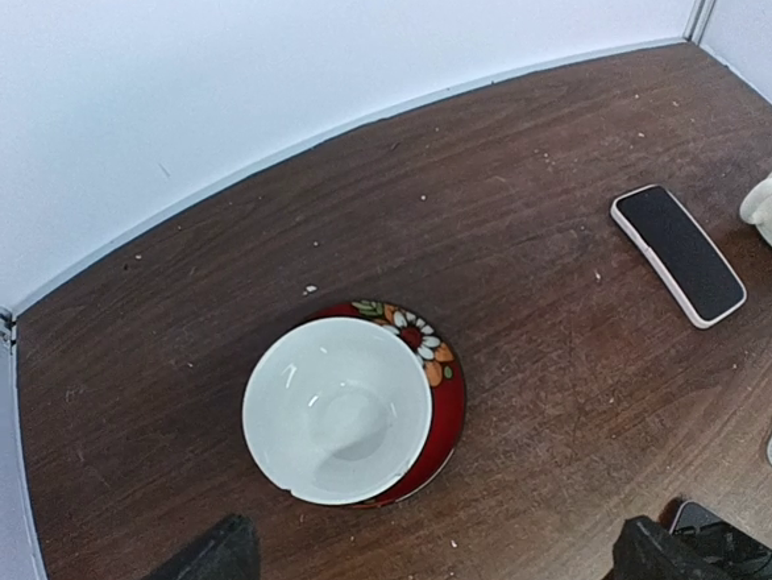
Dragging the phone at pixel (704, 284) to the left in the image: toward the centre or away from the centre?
toward the centre
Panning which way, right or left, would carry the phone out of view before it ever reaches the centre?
left
